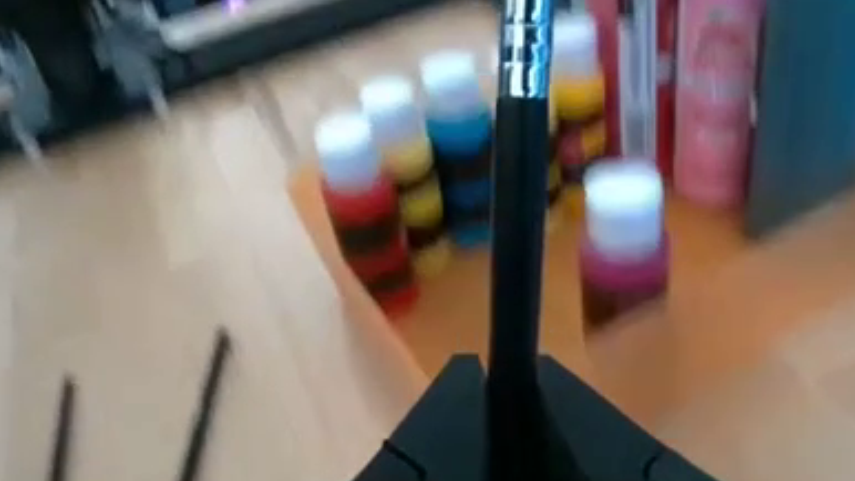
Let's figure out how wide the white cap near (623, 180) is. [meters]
0.026 meters
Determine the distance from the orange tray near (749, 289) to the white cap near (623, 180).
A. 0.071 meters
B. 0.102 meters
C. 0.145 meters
A.
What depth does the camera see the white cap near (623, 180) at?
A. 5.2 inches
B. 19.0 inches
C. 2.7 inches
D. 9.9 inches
D.
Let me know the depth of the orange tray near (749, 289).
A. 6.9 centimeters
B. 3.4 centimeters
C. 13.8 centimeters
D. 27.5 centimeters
D.
